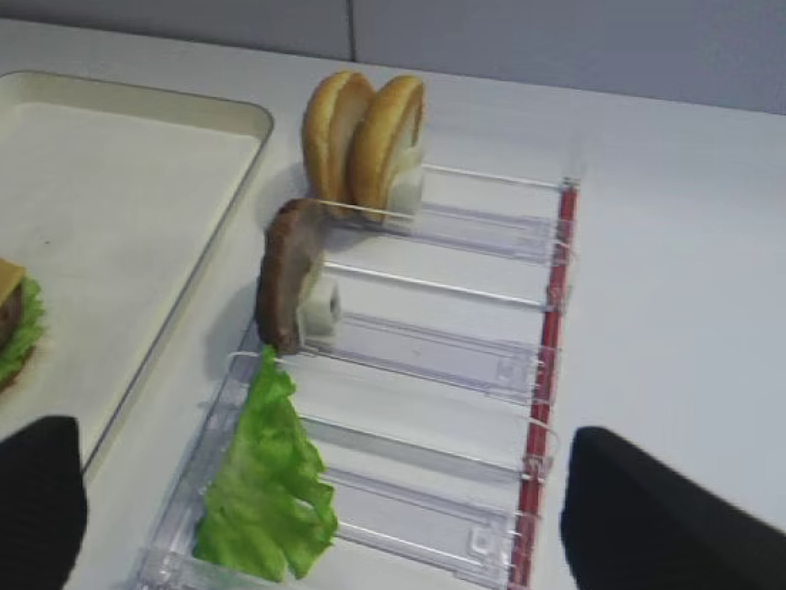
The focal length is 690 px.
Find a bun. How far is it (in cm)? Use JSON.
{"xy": [338, 106], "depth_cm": 43.0}
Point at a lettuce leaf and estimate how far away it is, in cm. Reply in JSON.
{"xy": [268, 520], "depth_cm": 32.0}
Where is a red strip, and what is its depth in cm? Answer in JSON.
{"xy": [537, 438], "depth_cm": 38.9}
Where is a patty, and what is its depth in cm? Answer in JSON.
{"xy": [3, 324], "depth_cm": 40.5}
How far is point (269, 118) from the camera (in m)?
0.547
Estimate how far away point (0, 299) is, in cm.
40.4
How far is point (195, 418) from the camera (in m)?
0.408
